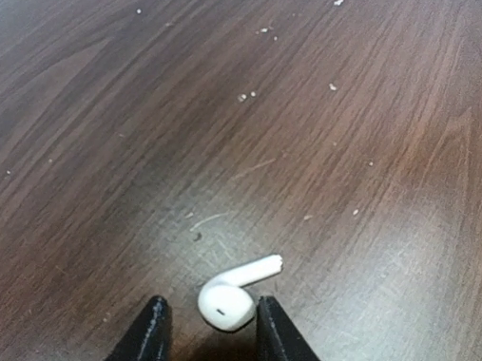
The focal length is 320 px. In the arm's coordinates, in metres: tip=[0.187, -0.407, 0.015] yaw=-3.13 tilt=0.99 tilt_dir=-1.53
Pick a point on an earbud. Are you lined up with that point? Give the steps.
Earbud: at (225, 306)
Where the gripper would land if it went straight down: (213, 311)
Offset right in the image ≈ 0.004 m
Offset up in the image ≈ 0.001 m
Image right, in the arm's axes = (cos(yaw), sin(yaw)) = (cos(-3.13), sin(-3.13)) = (-1.000, -0.012)
Image up, in the arm's axes = (-sin(yaw), cos(yaw)) = (0.012, -1.000)
Move = offset right · image right + offset up · image up = 0.004 · (-1.000, -0.012) + 0.001 · (0.012, -1.000) = (-0.004, -0.001) m
Target = tip + move = (0.187, -0.407) + (-0.004, -0.001) = (0.183, -0.408) m
Length of the move = √((-0.004)² + (-0.001)²) = 0.004 m
Lined up (within 0.02 m)? 0.004 < 0.02, so yes
